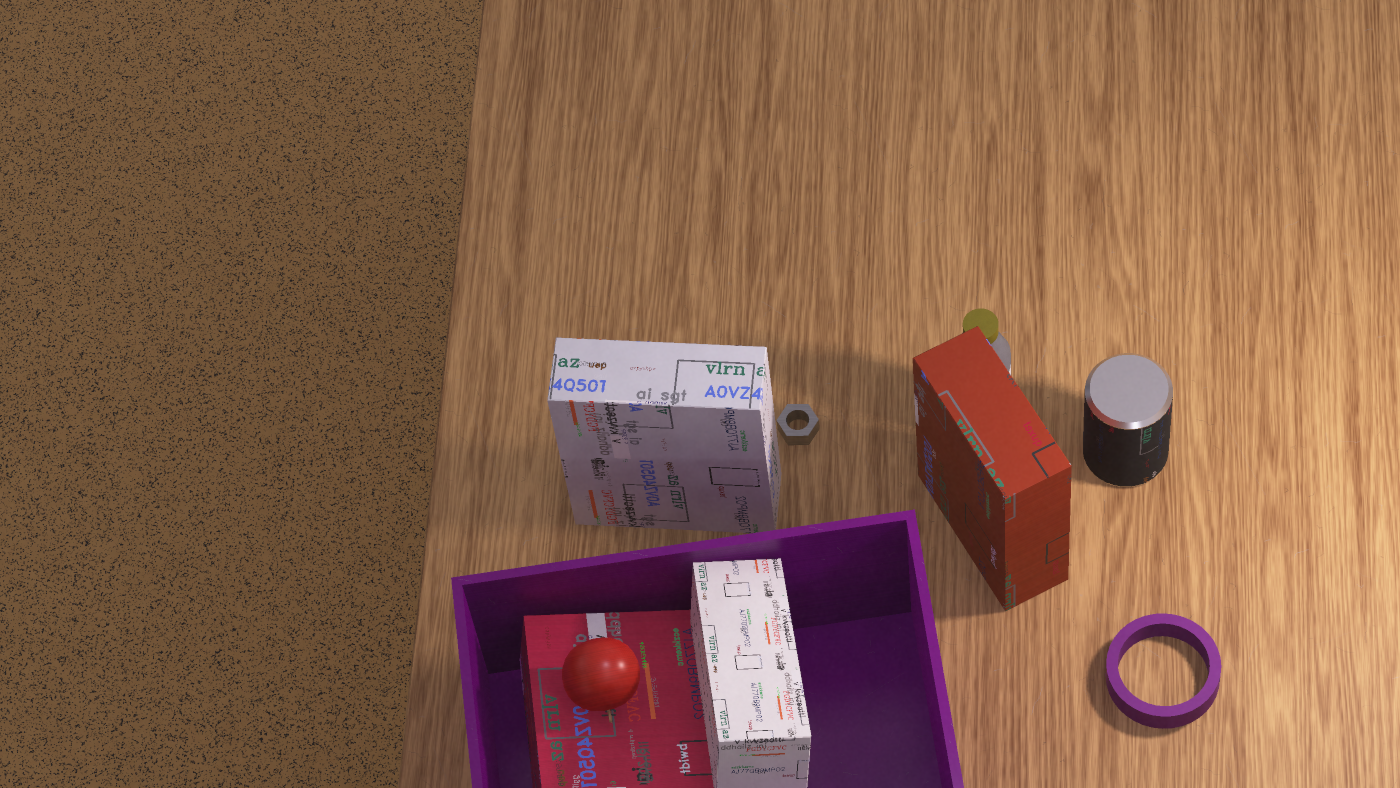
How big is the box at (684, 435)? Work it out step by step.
Actual size: about 18.9 cm
Endpoints: (554, 430), (777, 440)
Size in the image = sqrt((777 - 554)^2 + (440 - 430)^2) = 223 px
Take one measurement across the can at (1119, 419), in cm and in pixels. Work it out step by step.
Actual size: about 7.2 cm
Endpoints: (1084, 418), (1170, 421)
Size in the image = sqrt((1170 - 1084)^2 + (421 - 418)^2) = 86 px
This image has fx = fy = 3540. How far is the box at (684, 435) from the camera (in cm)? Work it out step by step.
Depth = focal length * actual size / size in the image = 3540 * 18.9 / 223 = 300.0 cm
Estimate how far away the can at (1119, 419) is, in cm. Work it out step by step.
Depth = focal length * actual size / size in the image = 3540 * 7.2 / 86 = 296.4 cm
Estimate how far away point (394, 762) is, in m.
4.01
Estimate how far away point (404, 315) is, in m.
4.31
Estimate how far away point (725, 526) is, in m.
3.06
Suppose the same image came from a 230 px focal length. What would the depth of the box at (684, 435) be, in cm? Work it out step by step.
Depth = focal length * actual size / size in the image = 230 * 18.9 / 223 = 19.5 cm
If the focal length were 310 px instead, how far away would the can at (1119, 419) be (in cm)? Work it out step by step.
Depth = focal length * actual size / size in the image = 310 * 7.2 / 86 = 26.0 cm
